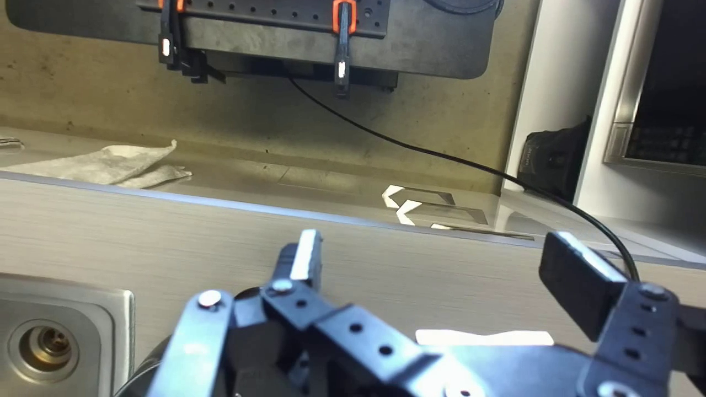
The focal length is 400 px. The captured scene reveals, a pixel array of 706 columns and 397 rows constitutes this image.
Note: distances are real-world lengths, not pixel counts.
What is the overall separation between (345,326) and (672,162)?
2.884 feet

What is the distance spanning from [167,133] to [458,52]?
46.91 inches

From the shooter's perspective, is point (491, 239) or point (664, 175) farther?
point (664, 175)

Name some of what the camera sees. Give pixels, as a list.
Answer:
- pot [144,369]

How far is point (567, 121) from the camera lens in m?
1.17

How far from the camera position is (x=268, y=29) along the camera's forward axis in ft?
1.69

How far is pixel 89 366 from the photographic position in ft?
1.74

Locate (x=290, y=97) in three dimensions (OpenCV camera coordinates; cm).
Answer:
(-21.7, -34.9, 138.2)

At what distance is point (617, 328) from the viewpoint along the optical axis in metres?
0.09

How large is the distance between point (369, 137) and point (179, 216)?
987 mm

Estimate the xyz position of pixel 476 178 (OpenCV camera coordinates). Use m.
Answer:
(0.434, -0.077, 1.437)

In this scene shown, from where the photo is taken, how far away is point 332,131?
140.7cm

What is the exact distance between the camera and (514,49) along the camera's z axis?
1333mm

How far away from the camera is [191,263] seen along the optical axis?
0.50 m

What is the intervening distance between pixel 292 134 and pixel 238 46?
0.89m

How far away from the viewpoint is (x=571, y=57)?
114.9cm

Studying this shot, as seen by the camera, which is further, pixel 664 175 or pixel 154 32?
pixel 664 175

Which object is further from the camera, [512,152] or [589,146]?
[512,152]
